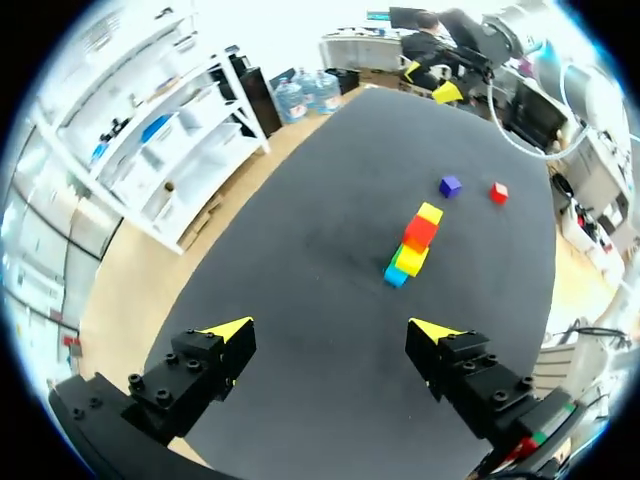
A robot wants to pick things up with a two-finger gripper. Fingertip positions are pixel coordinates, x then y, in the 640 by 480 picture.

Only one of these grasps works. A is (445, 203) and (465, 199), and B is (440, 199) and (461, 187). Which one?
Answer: B

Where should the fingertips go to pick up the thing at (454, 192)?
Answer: [[434, 187], [463, 194]]

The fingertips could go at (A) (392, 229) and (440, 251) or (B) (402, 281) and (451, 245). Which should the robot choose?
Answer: A

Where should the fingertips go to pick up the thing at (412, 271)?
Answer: [[394, 237], [432, 257]]

